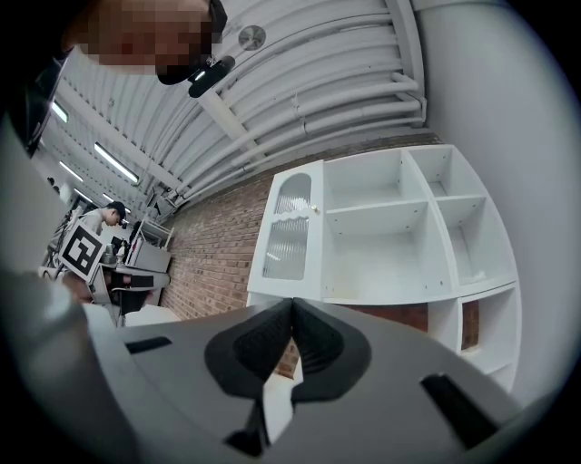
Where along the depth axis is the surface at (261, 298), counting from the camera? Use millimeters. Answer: 564 mm
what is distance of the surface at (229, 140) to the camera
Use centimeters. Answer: 156.3 cm
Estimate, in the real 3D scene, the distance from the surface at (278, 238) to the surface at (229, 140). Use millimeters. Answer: 1795 mm
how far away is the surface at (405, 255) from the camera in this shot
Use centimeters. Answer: 52.5 cm
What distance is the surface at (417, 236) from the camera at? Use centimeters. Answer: 48.4 cm
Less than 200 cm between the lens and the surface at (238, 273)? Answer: Yes
